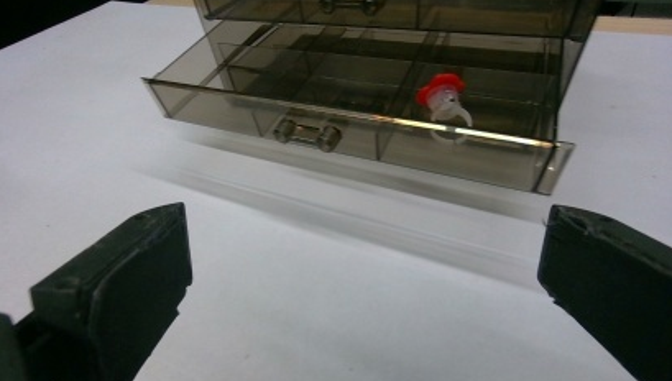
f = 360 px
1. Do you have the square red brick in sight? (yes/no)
No
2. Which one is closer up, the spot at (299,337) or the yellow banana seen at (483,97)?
No yellow banana in view, so I can't say.
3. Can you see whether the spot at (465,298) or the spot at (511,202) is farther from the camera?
It would be the spot at (511,202).
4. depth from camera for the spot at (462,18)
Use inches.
Roughly 7.2 inches from the viewpoint.
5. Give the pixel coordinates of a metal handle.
(308,133)
